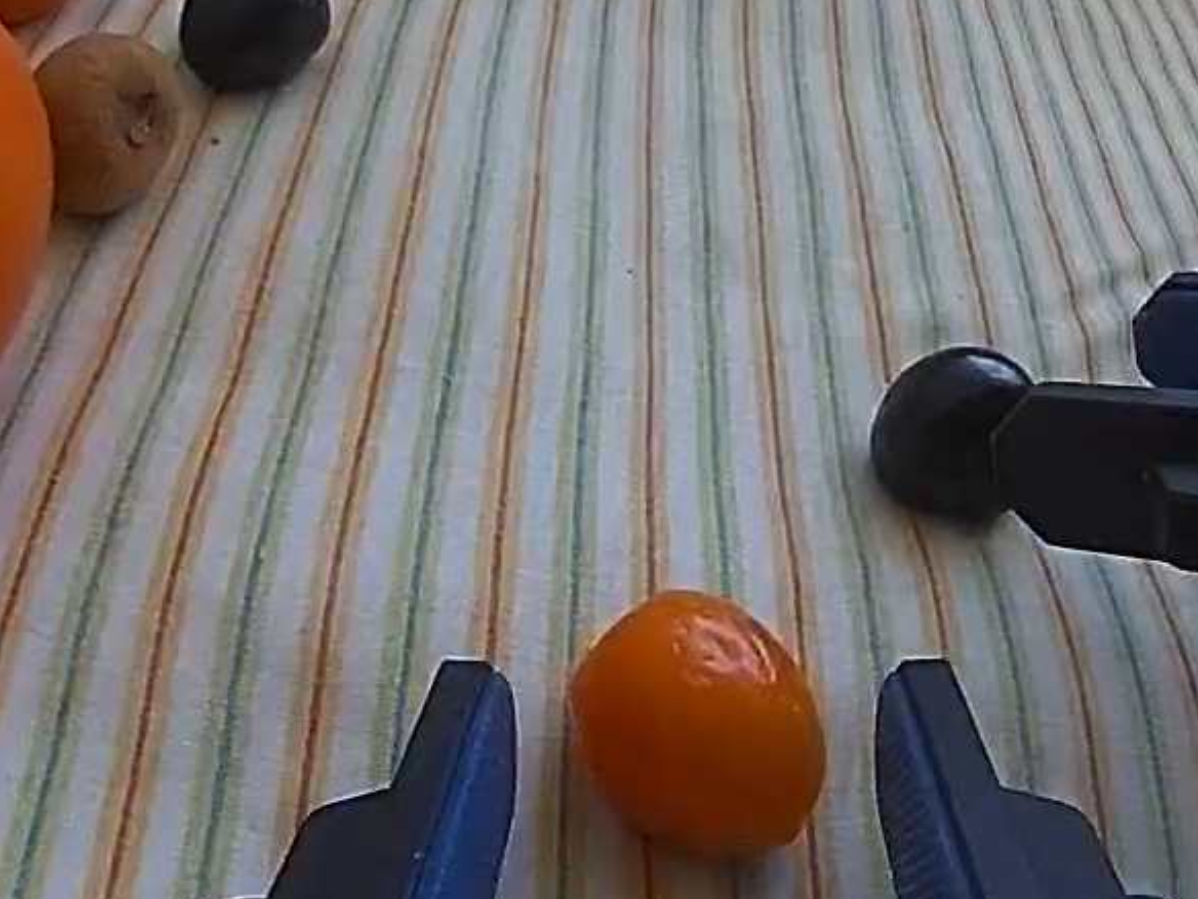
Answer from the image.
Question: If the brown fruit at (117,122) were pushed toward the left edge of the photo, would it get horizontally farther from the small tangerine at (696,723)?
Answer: yes

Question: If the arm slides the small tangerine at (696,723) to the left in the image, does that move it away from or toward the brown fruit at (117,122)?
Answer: toward

